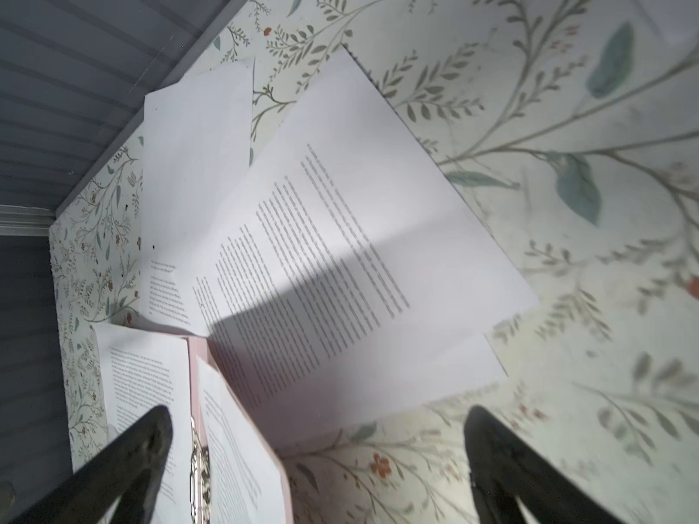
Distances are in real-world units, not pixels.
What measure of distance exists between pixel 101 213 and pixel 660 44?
61.0 cm

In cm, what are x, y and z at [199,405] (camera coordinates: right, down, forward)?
(-16.8, 14.9, 31.6)

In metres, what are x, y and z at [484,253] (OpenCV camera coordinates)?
(0.077, -0.005, 0.180)

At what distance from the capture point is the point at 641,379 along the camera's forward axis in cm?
15.2

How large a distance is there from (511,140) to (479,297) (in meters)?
0.08

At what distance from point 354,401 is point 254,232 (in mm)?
161

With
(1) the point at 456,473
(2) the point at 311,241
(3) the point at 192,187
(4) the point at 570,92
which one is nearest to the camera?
(4) the point at 570,92

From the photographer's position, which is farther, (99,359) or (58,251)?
(58,251)

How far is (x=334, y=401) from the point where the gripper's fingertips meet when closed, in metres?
0.15

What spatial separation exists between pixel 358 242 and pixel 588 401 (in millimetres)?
148

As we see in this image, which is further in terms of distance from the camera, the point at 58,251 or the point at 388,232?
the point at 58,251

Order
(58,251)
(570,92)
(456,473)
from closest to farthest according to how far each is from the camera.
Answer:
1. (570,92)
2. (456,473)
3. (58,251)

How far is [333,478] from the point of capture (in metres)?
0.24

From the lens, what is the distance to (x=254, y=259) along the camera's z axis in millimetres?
272

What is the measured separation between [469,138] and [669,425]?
158 mm

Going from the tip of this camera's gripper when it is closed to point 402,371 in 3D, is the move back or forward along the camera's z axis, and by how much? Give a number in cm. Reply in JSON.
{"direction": "forward", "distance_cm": 11.1}

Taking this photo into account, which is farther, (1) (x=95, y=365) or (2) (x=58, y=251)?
(2) (x=58, y=251)

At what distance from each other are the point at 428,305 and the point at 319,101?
167 mm

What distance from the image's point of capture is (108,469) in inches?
2.45

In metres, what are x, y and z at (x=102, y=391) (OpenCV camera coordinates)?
(-0.414, 0.203, 0.455)

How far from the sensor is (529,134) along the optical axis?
0.550 ft

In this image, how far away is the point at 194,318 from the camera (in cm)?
32.3

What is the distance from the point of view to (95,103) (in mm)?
373

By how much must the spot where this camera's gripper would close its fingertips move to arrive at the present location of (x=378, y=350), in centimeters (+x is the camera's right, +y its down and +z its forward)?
(3.0, 1.1, 11.9)

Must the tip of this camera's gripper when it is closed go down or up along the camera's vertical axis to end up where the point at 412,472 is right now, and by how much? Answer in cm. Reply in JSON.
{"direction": "down", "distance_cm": 8.4}

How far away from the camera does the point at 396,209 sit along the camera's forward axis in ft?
0.67

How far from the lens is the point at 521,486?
7.7 cm
